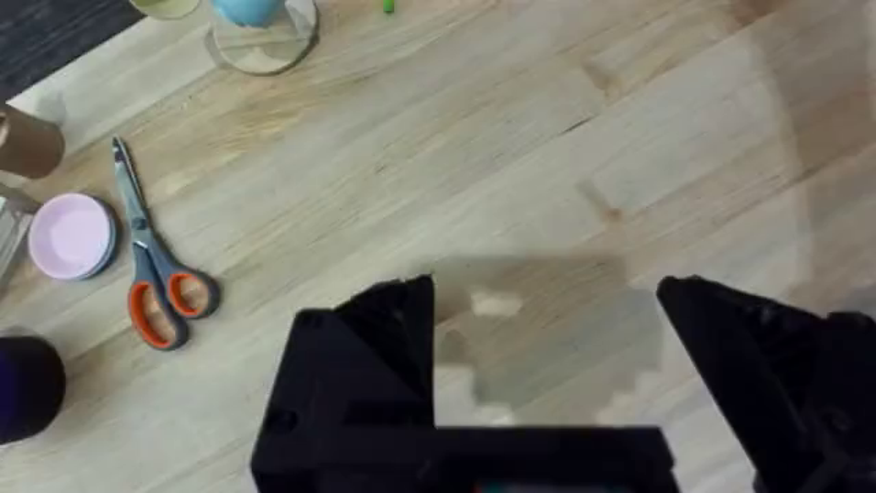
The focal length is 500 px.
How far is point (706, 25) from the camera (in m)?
0.434
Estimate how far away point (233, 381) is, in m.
0.441
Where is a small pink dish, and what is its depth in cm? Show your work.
Location: (71, 238)
Endpoints: (71, 193), (71, 278)
Size in pixels = 278 - 193 = 85 px
Physical size ≈ 7.9 cm
Distance from the camera = focal length × physical size / size in pixels = 500 × 7.9 / 85 = 46.5 cm
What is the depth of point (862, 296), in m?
0.392
